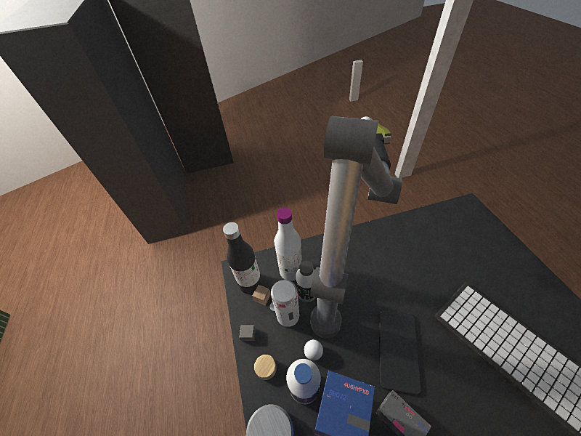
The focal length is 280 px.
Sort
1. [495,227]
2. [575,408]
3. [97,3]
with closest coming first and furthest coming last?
[575,408] → [495,227] → [97,3]

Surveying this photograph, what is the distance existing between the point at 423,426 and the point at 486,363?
0.203m

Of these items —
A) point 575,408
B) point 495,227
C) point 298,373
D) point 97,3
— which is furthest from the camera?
point 97,3

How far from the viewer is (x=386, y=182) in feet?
1.593

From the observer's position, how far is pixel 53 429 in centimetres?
116.2

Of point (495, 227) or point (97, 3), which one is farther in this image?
point (97, 3)

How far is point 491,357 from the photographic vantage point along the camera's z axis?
1.869ft

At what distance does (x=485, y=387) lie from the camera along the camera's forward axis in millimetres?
549

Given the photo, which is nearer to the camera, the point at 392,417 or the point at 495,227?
the point at 392,417

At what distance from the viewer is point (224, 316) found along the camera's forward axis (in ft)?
4.681

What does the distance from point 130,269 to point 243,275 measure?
52.01 inches

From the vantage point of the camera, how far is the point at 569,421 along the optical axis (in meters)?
0.495

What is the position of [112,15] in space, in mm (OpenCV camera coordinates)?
(-883, -1005, 1396)

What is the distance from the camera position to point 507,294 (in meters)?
0.664

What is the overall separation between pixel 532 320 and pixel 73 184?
2739mm

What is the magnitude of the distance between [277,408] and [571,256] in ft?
6.085

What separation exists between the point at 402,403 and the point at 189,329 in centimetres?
115.3

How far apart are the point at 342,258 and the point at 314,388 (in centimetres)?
23.9

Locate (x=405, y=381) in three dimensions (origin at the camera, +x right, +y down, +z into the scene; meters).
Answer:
(0.228, 0.323, 0.557)

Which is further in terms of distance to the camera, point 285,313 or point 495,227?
point 495,227

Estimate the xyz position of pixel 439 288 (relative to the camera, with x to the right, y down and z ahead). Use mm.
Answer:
(364, 171, 684)

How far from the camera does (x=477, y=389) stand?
21.57 inches

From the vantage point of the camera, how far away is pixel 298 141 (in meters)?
2.348
